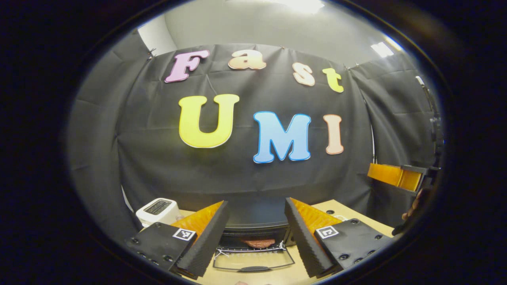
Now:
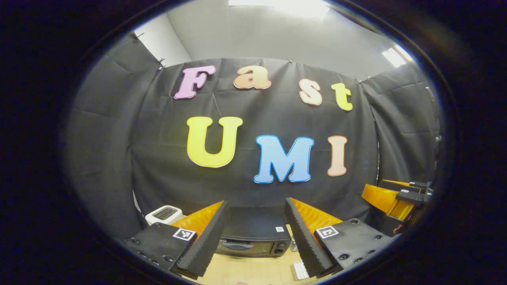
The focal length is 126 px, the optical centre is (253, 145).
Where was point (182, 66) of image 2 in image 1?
[174, 53]
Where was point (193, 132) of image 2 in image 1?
[186, 112]
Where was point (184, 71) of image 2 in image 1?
[176, 57]
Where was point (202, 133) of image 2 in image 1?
[195, 112]
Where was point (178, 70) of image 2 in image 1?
[169, 57]
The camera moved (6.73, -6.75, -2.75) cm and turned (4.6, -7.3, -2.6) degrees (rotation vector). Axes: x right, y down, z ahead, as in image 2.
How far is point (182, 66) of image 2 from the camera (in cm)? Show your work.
Match in image 1: (174, 53)
Lens distortion: too large to triangulate
Depth by eye: about 59.1 cm
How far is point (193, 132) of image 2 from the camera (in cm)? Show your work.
Match in image 1: (186, 112)
Lens distortion: too large to triangulate
Depth by eye: about 58.5 cm
